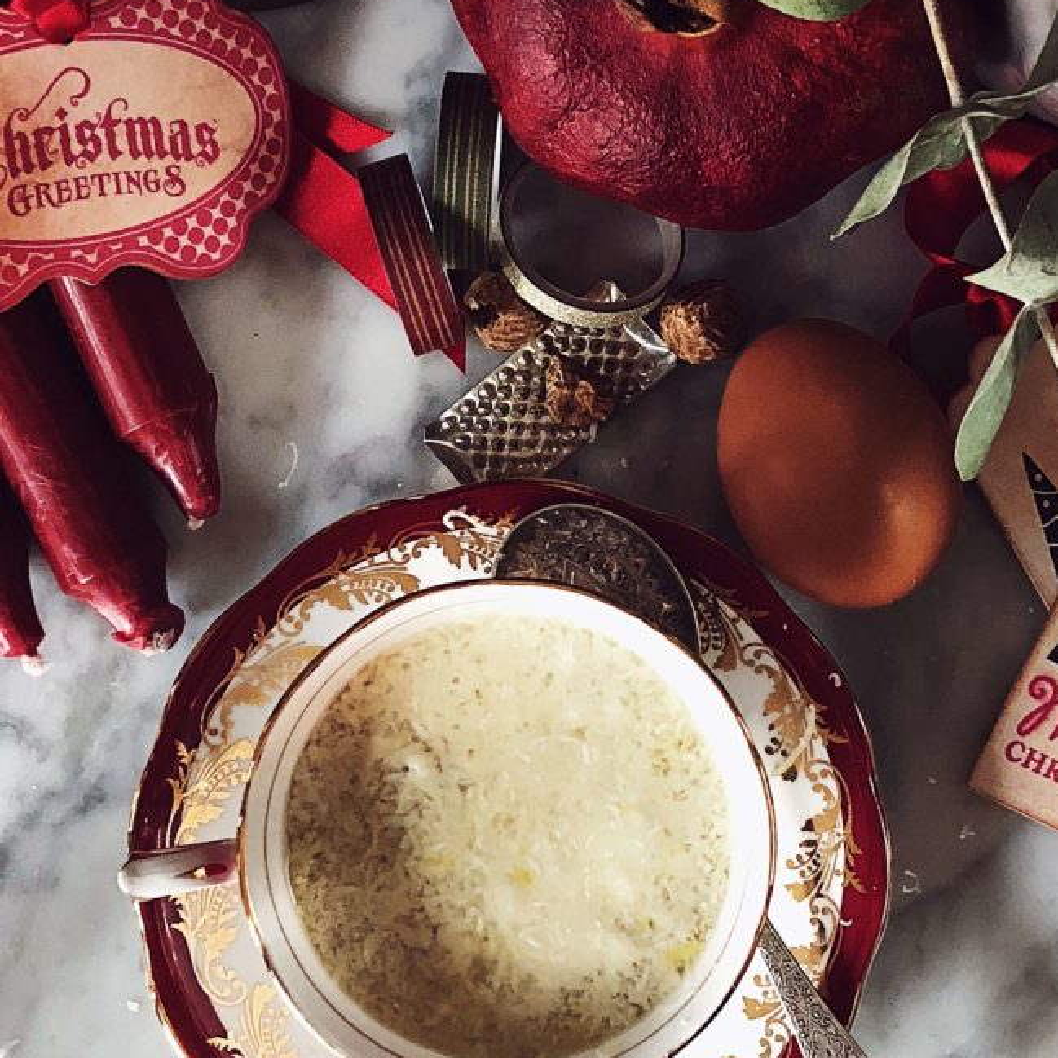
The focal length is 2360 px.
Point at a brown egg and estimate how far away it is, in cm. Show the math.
Position in the image: (835, 463)
Edges: (775, 326), (895, 597)
Apparent span = sqrt((895 - 775)^2 + (597 - 326)^2) = 296 px
True span: about 5.5 cm
Distance = focal length * true span / apparent span = 2360 * 5.5 / 296 = 43.9 cm
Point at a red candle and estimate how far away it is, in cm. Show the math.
Position in the image: (147, 379)
Edges: (105, 282), (211, 515)
Apparent span = sqrt((211 - 105)^2 + (515 - 282)^2) = 256 px
True span: about 4.9 cm
Distance = focal length * true span / apparent span = 2360 * 4.9 / 256 = 45.2 cm
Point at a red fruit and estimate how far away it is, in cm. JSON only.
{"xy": [685, 30], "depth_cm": 40.2}
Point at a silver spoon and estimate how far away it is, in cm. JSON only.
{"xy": [807, 1013], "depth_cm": 44.6}
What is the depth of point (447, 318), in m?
0.462
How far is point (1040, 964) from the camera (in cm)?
48.9
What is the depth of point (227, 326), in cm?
47.9
